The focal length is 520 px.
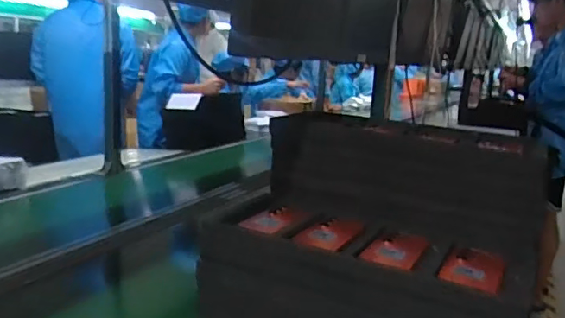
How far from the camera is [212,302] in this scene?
0.816m

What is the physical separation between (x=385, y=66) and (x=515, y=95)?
1429mm

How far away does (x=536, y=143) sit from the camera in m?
0.887

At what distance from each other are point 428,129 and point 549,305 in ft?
6.441

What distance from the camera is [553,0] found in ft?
7.277

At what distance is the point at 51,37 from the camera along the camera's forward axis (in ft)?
7.815

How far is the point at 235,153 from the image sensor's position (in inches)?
96.35

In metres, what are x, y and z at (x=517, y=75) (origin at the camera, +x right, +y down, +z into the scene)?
(1.110, -0.394, 2.438)

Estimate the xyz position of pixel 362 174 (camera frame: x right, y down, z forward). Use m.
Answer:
(0.147, 0.029, 0.945)

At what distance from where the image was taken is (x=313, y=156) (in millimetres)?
958

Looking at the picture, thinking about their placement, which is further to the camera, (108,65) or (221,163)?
(221,163)

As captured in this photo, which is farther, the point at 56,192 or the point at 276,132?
the point at 56,192

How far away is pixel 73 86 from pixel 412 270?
6.959 ft

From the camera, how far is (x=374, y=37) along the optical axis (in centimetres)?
120.4

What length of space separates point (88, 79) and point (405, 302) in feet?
6.721

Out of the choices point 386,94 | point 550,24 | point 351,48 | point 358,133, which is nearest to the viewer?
point 358,133

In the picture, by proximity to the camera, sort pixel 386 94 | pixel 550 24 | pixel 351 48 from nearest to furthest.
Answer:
pixel 351 48
pixel 386 94
pixel 550 24

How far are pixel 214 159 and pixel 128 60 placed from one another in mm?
666

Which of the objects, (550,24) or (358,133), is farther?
(550,24)

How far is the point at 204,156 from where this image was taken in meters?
2.287

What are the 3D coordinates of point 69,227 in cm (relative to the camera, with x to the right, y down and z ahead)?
(-69.8, 22.5, 168.9)

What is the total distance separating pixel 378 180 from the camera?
0.939 m

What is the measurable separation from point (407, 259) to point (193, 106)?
5.389 feet
